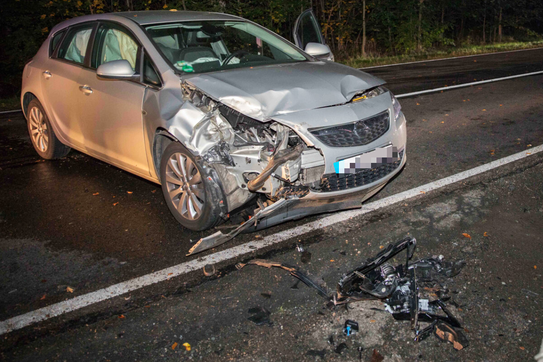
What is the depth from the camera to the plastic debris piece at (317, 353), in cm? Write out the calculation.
Edges: (305, 353), (325, 353)
True size across the view ≈ 11.0 cm
Size in the image = 325 - 305 = 20 px
Focal length ≈ 480 px
Depth = focal length · true size / size in the image = 480 · 11.0 / 20 = 264.0 cm
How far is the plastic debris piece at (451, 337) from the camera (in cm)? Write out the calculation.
Edges: (435, 324), (467, 345)
True size across the view ≈ 21.9 cm
Size in the image = √((467 - 435)² + (345 - 324)²) = 38 px
Depth = focal length · true size / size in the image = 480 · 21.9 / 38 = 276.6 cm
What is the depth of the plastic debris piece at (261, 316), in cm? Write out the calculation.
Edges: (247, 318), (269, 318)
True size across the view ≈ 13.6 cm
Size in the image = 269 - 247 = 22 px
Depth = focal length · true size / size in the image = 480 · 13.6 / 22 = 296.7 cm
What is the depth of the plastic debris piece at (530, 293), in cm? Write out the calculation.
Edges: (521, 290), (537, 296)
True size across the view ≈ 11.5 cm
Size in the image = √((537 - 521)² + (296 - 290)²) = 17 px
Depth = focal length · true size / size in the image = 480 · 11.5 / 17 = 324.7 cm
